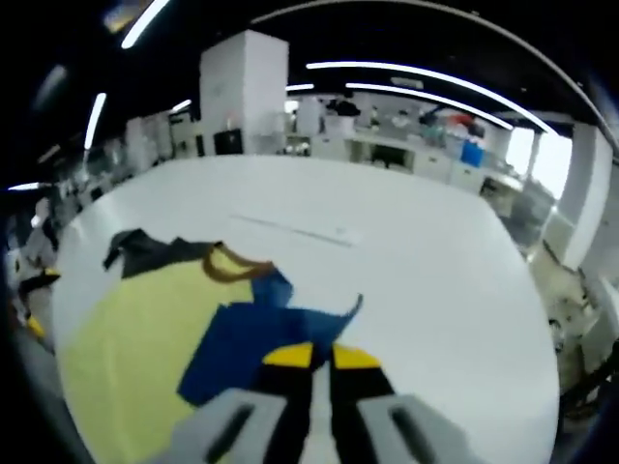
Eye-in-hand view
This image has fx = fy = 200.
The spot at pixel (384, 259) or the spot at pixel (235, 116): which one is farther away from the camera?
The spot at pixel (235, 116)
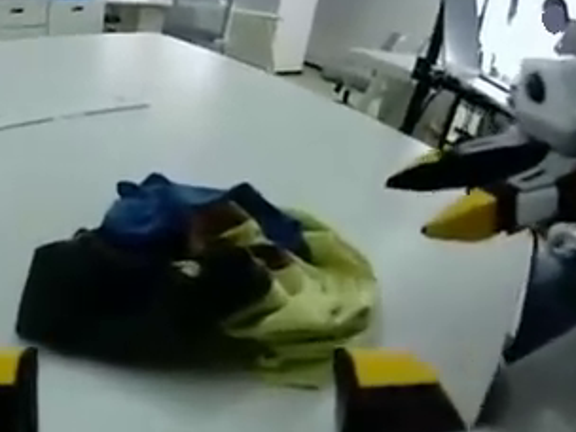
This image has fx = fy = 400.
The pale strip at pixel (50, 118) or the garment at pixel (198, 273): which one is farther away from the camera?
The pale strip
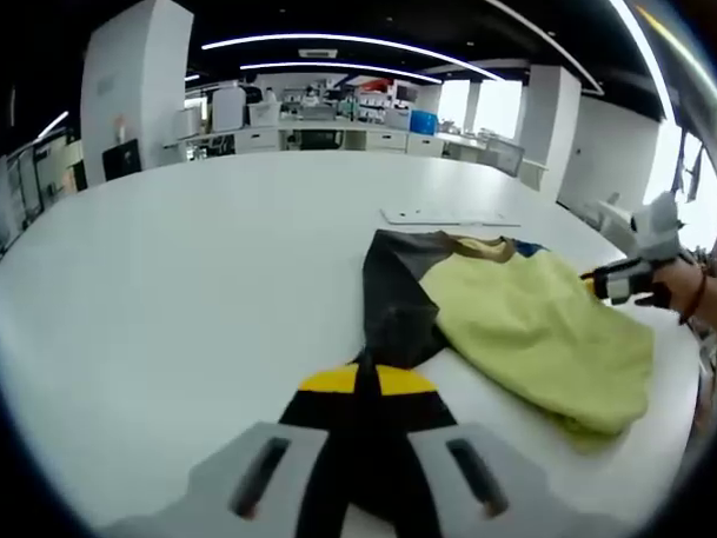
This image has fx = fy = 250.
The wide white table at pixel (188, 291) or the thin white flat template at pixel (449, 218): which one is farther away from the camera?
The thin white flat template
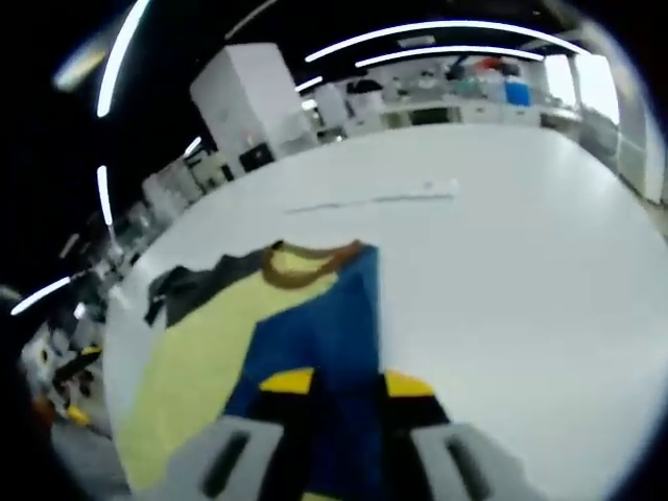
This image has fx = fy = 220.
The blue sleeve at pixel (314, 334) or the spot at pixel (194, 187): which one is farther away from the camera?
The spot at pixel (194, 187)
